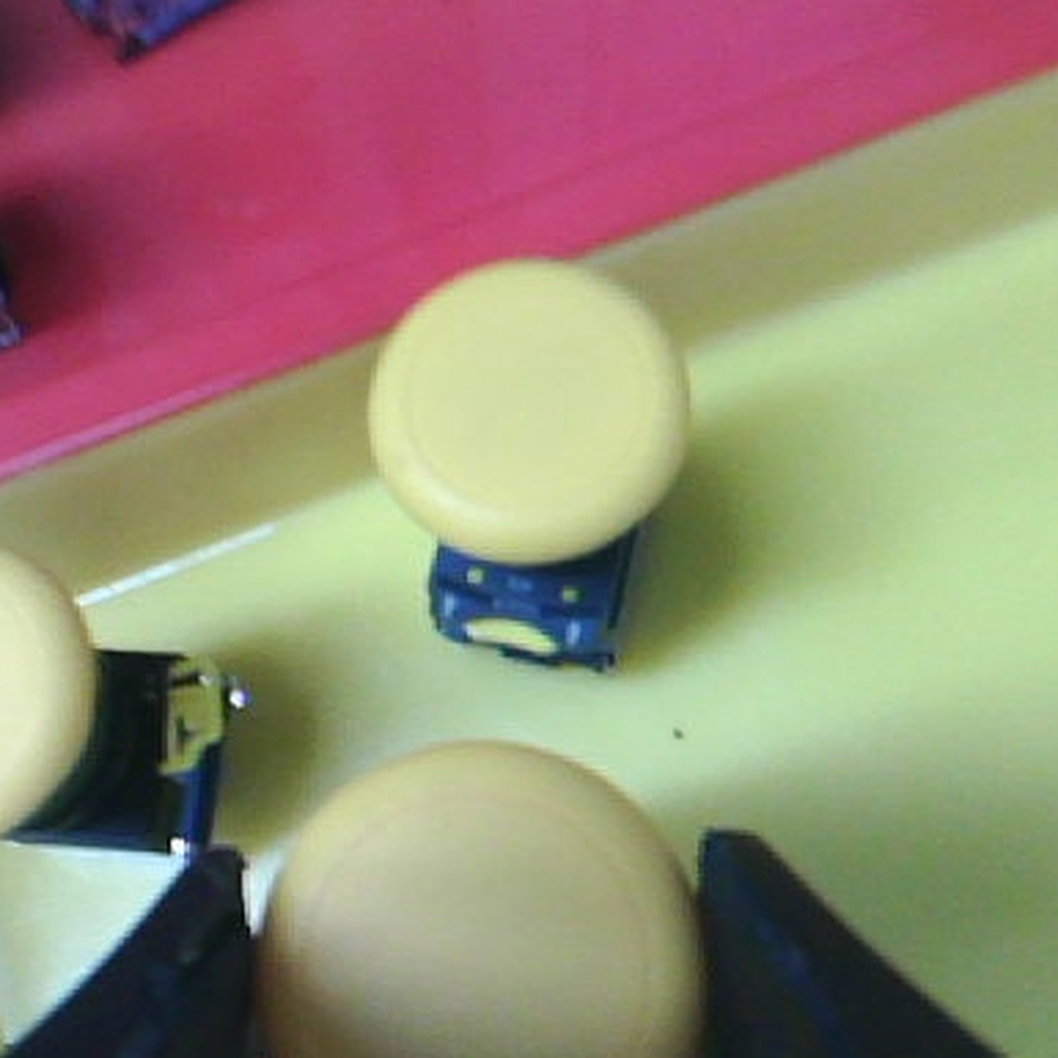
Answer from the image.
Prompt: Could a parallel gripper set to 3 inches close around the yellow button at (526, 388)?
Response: Yes.

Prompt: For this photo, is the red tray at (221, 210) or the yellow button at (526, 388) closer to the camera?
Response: The yellow button.

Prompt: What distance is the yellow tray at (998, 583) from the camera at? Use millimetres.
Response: 224 millimetres.

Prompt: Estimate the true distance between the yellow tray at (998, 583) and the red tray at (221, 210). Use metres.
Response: 0.155 metres.

